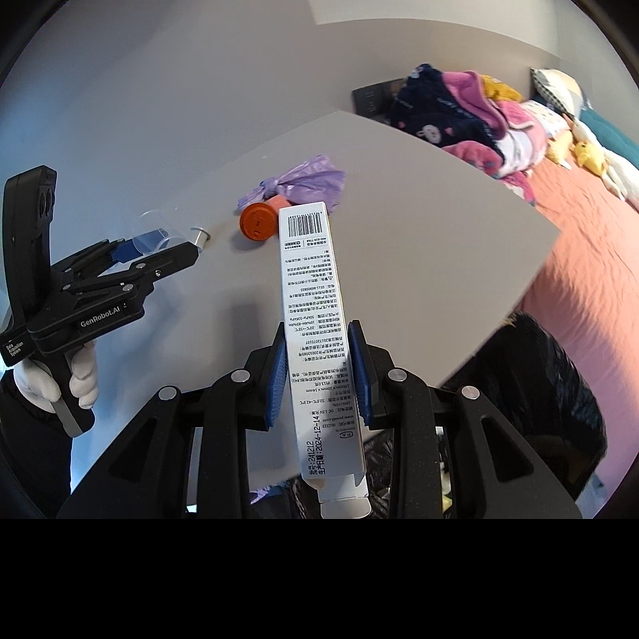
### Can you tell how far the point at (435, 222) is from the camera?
24.5 centimeters

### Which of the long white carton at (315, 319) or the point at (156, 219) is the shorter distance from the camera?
The long white carton at (315, 319)

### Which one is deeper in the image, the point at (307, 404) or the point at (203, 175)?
The point at (203, 175)

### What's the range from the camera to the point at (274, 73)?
35.8 centimeters

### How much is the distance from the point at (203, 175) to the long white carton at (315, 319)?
45.9 centimeters

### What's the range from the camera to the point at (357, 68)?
41.8 centimeters

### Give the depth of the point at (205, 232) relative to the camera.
31.3 centimeters

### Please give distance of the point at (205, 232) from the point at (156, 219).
14.8 centimeters

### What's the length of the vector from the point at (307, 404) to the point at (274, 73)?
51.7 centimeters

